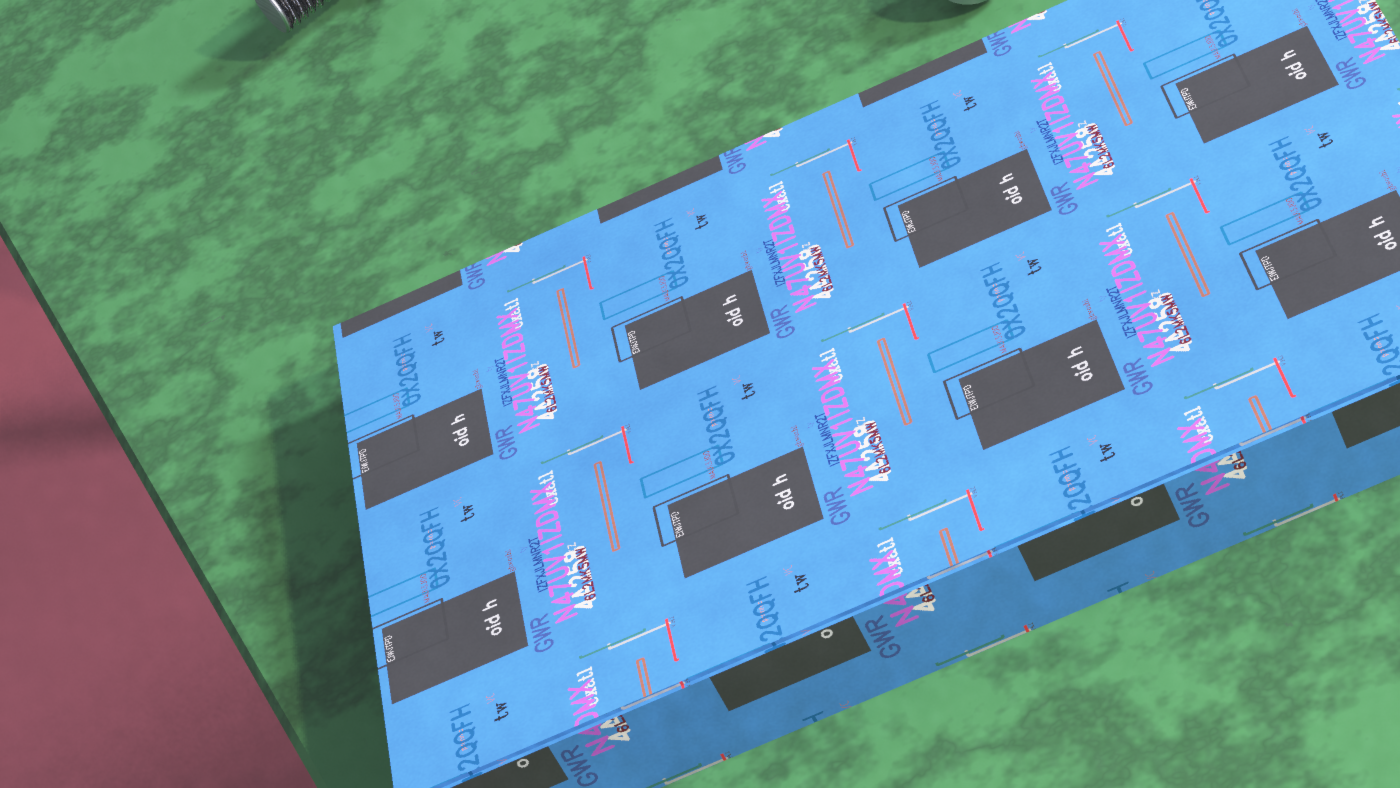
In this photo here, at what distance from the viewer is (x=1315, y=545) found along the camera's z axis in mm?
743

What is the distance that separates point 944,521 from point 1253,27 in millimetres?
147

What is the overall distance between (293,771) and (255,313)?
0.910 meters

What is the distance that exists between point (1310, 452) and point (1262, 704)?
53mm

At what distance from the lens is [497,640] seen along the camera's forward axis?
2.571ft

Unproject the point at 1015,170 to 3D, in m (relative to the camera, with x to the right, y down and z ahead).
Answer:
(0.067, -0.047, 0.830)

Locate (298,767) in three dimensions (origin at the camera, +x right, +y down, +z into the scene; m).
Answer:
(-0.188, 0.175, 1.834)

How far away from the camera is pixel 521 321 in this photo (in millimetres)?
862

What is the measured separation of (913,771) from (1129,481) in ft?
0.225

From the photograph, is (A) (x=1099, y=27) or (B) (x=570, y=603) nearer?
(B) (x=570, y=603)

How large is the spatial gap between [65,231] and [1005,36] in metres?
0.276

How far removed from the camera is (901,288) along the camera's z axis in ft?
2.676

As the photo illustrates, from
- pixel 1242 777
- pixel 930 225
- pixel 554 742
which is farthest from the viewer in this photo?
pixel 930 225

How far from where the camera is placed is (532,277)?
87.3 centimetres

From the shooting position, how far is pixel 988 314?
79.8 centimetres

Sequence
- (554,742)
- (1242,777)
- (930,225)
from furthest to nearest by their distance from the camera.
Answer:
1. (930,225)
2. (554,742)
3. (1242,777)

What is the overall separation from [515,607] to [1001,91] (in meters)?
0.163

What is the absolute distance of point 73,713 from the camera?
1934 mm

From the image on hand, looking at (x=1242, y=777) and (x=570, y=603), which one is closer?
(x=1242, y=777)

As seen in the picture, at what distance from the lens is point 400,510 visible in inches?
32.61

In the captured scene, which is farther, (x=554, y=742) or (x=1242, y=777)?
(x=554, y=742)

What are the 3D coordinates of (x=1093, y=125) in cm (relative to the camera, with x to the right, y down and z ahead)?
(8.4, -5.7, 83.1)

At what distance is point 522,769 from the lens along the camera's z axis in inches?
29.84
